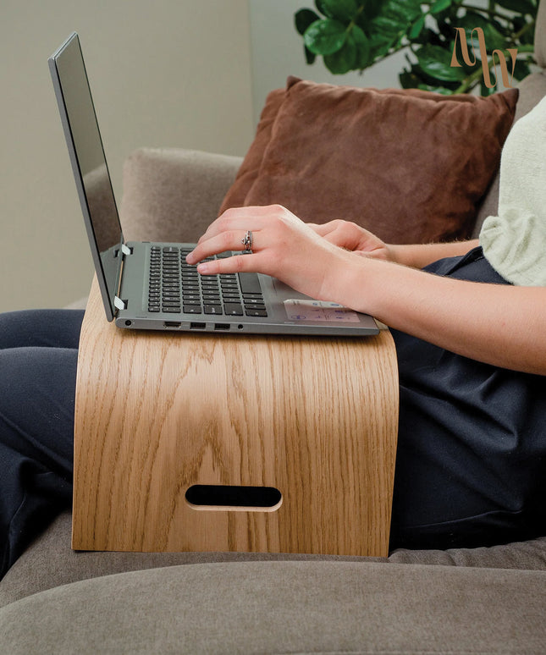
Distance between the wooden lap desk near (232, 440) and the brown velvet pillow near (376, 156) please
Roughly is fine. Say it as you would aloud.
twenty-six inches
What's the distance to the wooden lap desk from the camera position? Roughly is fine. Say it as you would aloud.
thirty-three inches
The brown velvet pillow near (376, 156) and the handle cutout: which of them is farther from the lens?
the brown velvet pillow
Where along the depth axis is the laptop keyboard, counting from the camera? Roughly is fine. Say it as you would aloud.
thirty-seven inches
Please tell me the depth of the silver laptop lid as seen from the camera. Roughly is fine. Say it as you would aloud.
thirty-six inches
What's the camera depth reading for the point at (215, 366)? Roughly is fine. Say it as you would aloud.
thirty-three inches
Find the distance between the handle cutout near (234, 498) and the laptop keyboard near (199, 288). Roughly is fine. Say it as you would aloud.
seven inches
